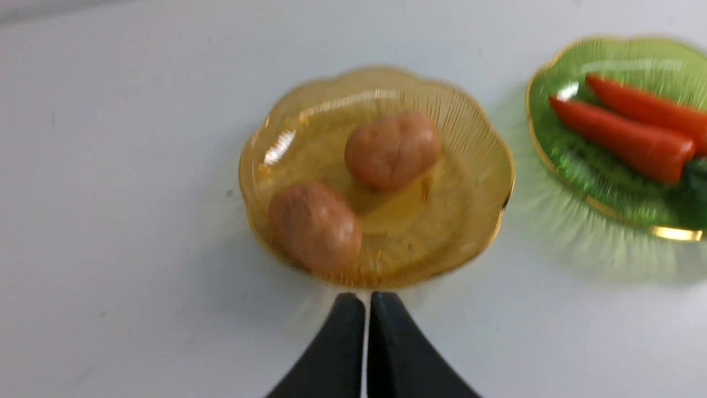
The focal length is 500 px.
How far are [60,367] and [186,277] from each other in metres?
0.115

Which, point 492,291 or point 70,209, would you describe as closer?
point 492,291

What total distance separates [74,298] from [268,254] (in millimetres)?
167

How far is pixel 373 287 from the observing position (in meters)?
0.402

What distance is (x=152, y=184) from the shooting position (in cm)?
49.7

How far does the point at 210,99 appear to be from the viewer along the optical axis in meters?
0.564

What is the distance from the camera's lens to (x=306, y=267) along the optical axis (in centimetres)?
40.5

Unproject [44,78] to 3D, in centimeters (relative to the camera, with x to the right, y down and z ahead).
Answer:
(-36.4, -14.9, 58.6)

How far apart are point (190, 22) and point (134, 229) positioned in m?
0.307

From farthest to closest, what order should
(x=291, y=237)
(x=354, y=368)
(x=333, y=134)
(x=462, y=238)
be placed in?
(x=333, y=134) > (x=462, y=238) > (x=291, y=237) > (x=354, y=368)

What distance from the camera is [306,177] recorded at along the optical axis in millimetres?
494

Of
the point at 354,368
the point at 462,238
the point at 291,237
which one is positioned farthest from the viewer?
the point at 462,238

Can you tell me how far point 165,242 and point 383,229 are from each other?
0.658 ft

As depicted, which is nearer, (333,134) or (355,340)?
(355,340)

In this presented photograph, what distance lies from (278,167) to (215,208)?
72 millimetres

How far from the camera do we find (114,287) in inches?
17.11

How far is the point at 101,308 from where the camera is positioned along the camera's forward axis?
423 millimetres

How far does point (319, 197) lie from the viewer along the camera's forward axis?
404 millimetres

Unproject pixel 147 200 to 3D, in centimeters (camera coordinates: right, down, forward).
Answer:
(-20.2, -0.5, 48.7)

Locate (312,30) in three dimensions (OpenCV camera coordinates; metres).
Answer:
(-0.054, -0.219, 0.627)

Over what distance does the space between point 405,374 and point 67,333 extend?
1.374 ft

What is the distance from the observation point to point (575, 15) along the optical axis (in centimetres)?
63.4

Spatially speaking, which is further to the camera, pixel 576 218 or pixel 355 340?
pixel 576 218
